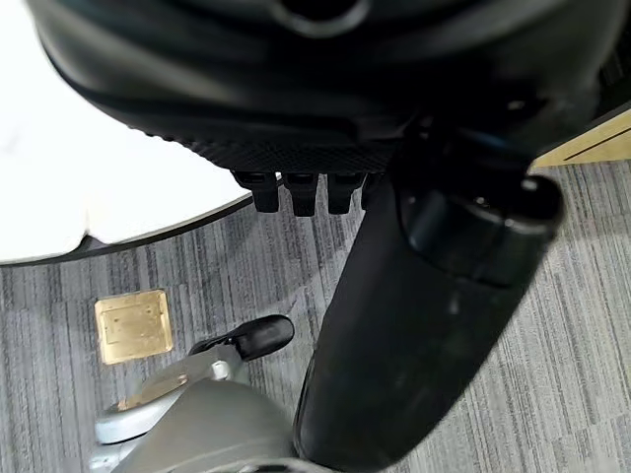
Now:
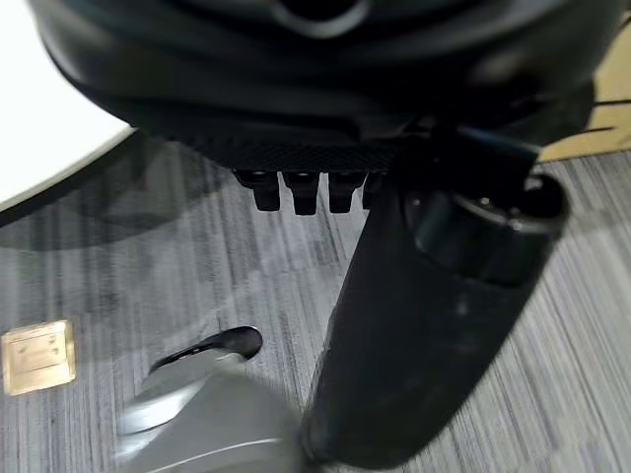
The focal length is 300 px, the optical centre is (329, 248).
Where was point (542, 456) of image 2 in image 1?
[586, 431]
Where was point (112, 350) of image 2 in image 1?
[208, 322]
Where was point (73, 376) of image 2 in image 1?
[170, 346]
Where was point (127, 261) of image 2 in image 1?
[218, 234]
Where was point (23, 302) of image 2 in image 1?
[114, 270]
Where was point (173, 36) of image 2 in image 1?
on the gripper
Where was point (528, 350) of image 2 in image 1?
[583, 338]
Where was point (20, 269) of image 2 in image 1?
hidden
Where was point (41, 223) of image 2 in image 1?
hidden
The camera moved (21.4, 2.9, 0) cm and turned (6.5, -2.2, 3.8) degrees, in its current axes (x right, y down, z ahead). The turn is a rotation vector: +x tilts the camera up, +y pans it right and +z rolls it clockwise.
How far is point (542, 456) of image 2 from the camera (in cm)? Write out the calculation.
In image 1: (586, 431)
Lens distortion: small
Corrected for the turn = (586, 431) rotated by (-6.5, 2.2, -3.8) degrees = (643, 469)
Shift in x = 643 − 542 = 101 px
Pixels from centre = 643 − 329 = 314 px
Depth = (focal length × move right − pixels from centre × move ahead) / shift = (300 × 21.4 − 314 × 0) / 101 = (6420 − 0) / 101 = 6420 / 101 = 63.6 cm
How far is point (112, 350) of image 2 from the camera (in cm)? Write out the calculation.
In image 1: (208, 322)
Lens distortion: small
Corrected for the turn = (208, 322) rotated by (-6.5, 2.2, -3.8) degrees = (223, 366)
Shift in x = 223 − 112 = 111 px
Pixels from centre = 223 − 329 = -106 px
Depth = (focal length × move right − pixels from centre × move ahead) / shift = (300 × 21.4 − (-106) × 0) / 111 = (6420 − 0) / 111 = 6420 / 111 = 57.8 cm
